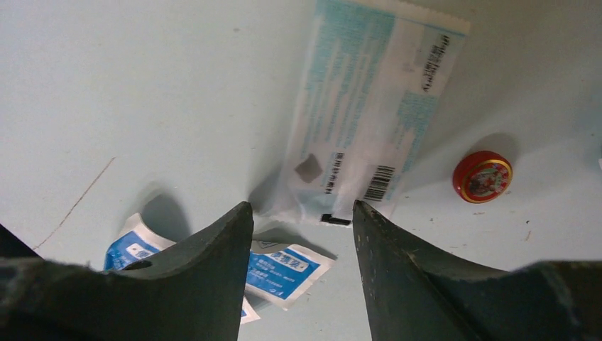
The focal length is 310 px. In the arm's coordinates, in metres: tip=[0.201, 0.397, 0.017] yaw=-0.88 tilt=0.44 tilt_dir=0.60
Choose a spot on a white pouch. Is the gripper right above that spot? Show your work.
White pouch: at (287, 266)
Where the gripper would land: (302, 204)
Error right in the image: about -0.008 m
Error up in the image: about -0.040 m
Image right, in the arm's axes = (cos(yaw), sin(yaw)) = (cos(-0.88), sin(-0.88)) = (0.637, -0.771)
Image up, in the arm's axes = (-sin(yaw), cos(yaw)) = (0.771, 0.637)
Move = error right * image right + error up * image up = -0.008 * (0.637, -0.771) + (-0.040) * (0.771, 0.637) = (-0.036, -0.019) m
New position = tip + move = (0.201, 0.397) + (-0.036, -0.019) = (0.165, 0.378) m
Length of the move = sqrt((-0.036)^2 + (-0.019)^2) = 0.041 m
Lined up (within 0.02 m)? 0.041 >= 0.02, so no
